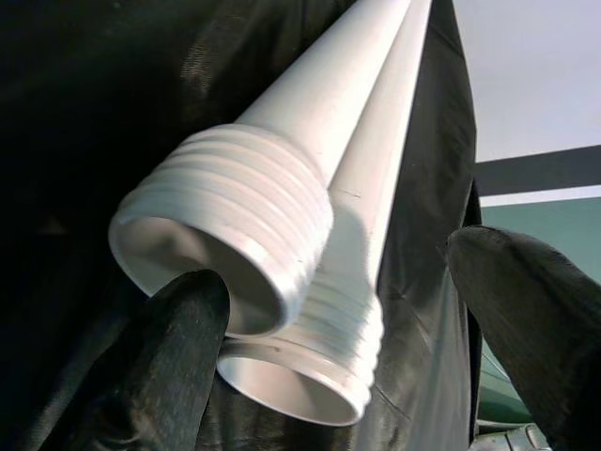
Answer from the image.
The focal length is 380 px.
> I want to know how far the loose legs located at column 254, row 243 is from the camera. Measure in inches. Answer in JSON.
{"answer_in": 3.3}
> how far is it the loose legs located at column 254, row 243 to the surface at column 259, row 204
Measure in inches. Answer in JSON.
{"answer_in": 0.4}
> The surface at column 571, row 347 is how far from the camera? Measure in inches. Answer in JSON.
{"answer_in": 2.3}
> i need the depth for the surface at column 252, row 204
Measure in inches. Answer in JSON.
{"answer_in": 3.4}
> What is the distance between the camera and the surface at column 259, row 204? Measure in inches. Answer in JSON.
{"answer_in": 3.4}
> How far is the surface at column 252, row 204 from the surface at column 546, row 279? Measure in inches. Answer in JSON.
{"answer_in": 2.4}
> Has the surface at column 546, row 279 got more than 3.9 in of space between it and the camera? Answer in JSON.
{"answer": false}
